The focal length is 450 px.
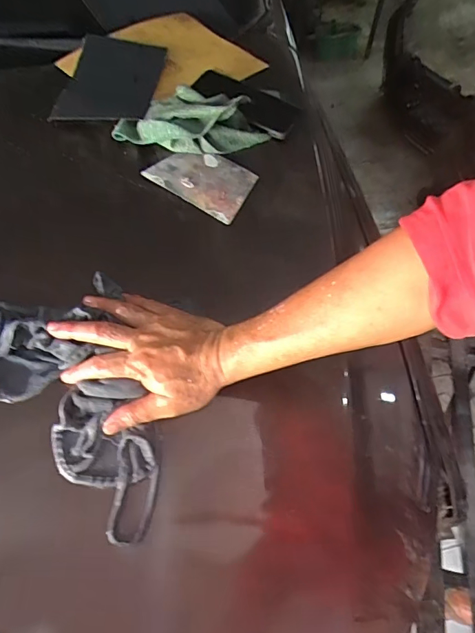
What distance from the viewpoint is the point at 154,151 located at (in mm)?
679

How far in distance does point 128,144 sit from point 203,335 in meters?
0.385

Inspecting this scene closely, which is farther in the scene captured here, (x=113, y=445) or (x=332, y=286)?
(x=113, y=445)

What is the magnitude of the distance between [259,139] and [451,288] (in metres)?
0.470

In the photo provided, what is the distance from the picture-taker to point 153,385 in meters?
0.431

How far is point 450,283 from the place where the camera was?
0.315m

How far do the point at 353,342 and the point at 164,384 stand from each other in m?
0.180

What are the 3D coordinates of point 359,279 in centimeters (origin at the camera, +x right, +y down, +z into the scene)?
(9.5, -2.9, 35.1)

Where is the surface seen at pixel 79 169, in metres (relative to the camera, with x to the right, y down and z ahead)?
(-0.228, -0.213, 0.649)

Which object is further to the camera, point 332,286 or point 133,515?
point 133,515

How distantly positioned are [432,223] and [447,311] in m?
0.064

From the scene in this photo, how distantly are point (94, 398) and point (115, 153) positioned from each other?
0.409 metres

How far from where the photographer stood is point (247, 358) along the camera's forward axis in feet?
1.363

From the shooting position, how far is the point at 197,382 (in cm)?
42.9

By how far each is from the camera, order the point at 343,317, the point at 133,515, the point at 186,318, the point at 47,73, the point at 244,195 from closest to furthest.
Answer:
the point at 343,317
the point at 133,515
the point at 186,318
the point at 244,195
the point at 47,73

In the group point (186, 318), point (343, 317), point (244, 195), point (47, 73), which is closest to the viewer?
point (343, 317)

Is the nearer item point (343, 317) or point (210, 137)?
point (343, 317)

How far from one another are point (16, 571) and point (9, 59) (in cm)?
100.1

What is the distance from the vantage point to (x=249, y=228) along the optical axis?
603 mm

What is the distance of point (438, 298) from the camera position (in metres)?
0.320

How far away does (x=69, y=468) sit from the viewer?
0.422 metres

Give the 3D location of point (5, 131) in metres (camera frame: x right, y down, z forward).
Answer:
(-0.345, -0.276, 0.666)

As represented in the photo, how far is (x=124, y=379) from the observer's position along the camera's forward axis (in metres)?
0.436
